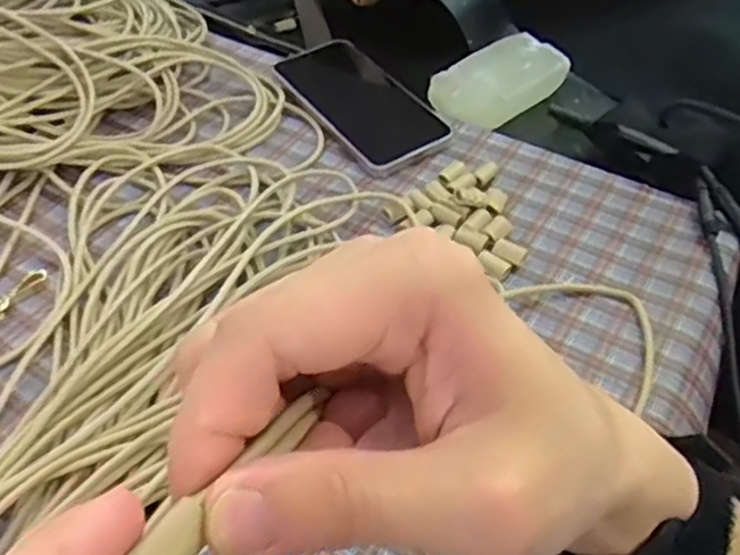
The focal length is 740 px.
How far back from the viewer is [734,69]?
657mm

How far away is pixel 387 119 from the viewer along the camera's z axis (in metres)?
0.541

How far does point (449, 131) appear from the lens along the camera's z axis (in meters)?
0.525

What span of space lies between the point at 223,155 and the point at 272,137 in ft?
0.150

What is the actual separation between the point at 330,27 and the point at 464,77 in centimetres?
20.5

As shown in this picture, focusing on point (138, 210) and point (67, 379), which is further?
point (138, 210)

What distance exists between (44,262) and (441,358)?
36.1 cm

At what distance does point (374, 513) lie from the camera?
159 mm

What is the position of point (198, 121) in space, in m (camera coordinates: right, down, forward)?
(-0.129, -0.118, 0.554)

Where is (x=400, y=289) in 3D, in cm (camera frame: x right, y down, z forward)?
(0.7, 0.3, 17.3)

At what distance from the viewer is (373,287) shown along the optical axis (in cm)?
17.2

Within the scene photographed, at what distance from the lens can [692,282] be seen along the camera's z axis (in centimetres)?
43.4

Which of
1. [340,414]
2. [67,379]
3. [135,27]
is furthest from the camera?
[135,27]

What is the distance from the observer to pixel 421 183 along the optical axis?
19.68 inches

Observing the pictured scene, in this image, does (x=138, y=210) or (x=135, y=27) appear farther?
(x=135, y=27)

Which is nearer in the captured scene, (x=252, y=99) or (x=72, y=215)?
(x=72, y=215)

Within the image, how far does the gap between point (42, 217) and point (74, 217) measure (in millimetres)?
26

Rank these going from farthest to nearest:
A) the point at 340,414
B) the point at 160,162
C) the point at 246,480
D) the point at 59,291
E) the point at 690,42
the point at 690,42 > the point at 160,162 > the point at 59,291 > the point at 340,414 > the point at 246,480

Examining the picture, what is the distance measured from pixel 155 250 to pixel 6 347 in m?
0.097

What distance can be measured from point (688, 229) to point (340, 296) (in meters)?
0.357

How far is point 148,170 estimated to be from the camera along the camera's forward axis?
1.655 feet

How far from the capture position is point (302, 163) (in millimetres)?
520

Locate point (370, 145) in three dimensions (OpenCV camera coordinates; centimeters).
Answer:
(0.0, -9.5, 52.4)
